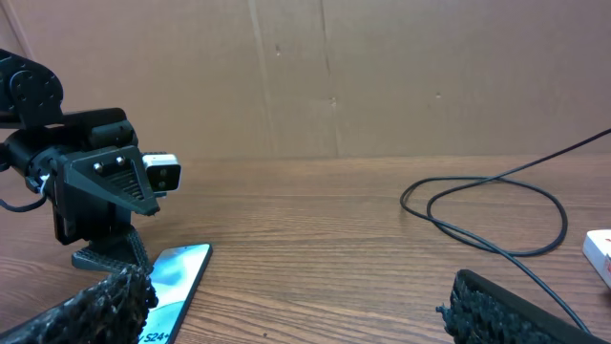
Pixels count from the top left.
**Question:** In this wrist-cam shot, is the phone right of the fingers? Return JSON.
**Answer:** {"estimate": false}

